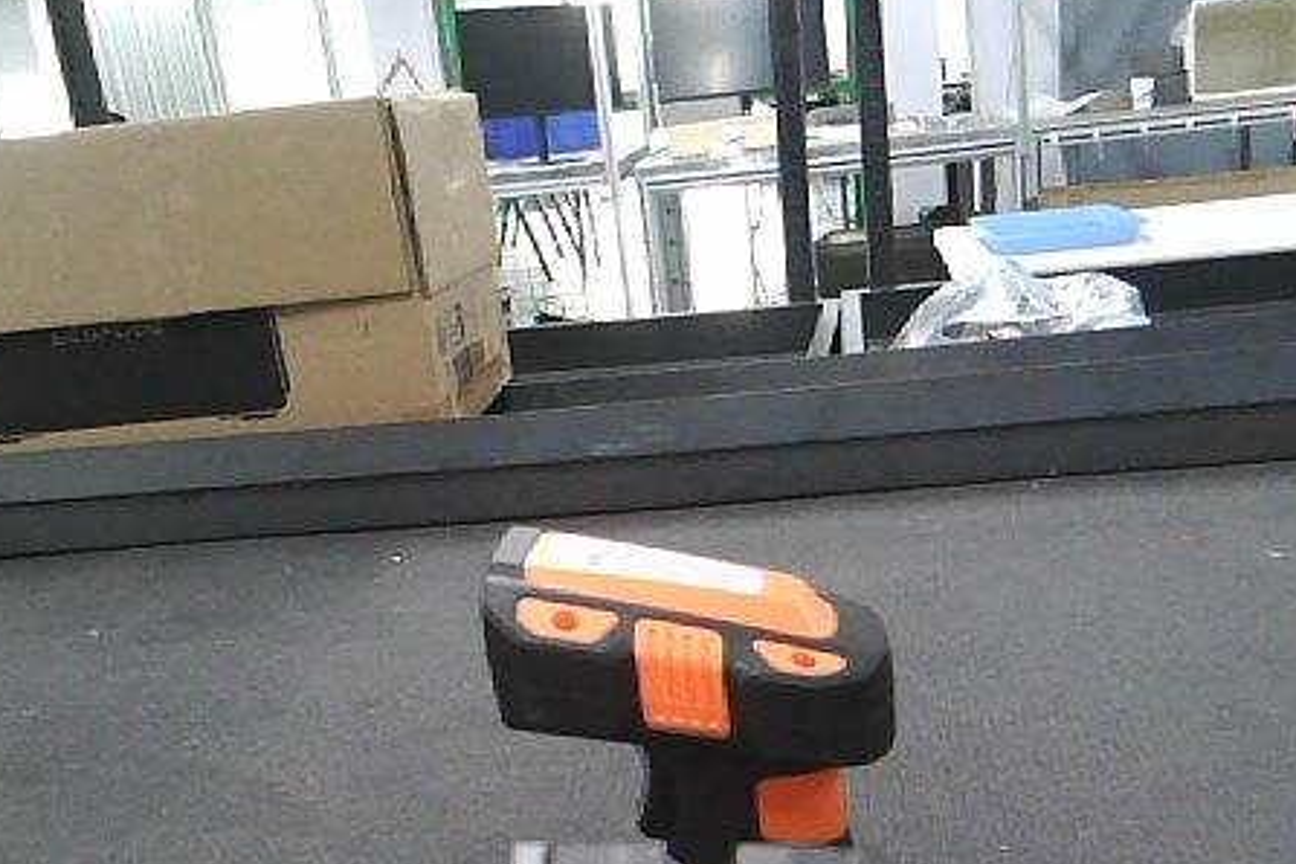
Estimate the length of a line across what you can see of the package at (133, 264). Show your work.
Physical size ≈ 22.6 cm
Edges: (121, 125), (150, 439)
Size in pixels = √((150 - 121)² + (439 - 125)²) = 315 px
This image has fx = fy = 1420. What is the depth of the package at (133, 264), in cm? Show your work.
Depth = focal length · physical size / size in pixels = 1420 · 22.6 / 315 = 101.9 cm
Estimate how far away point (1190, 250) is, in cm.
201.6
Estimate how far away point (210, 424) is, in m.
1.067
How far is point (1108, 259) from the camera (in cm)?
204.5
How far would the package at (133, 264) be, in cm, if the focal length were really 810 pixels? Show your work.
Depth = focal length · physical size / size in pixels = 810 · 22.6 / 315 = 58.1 cm
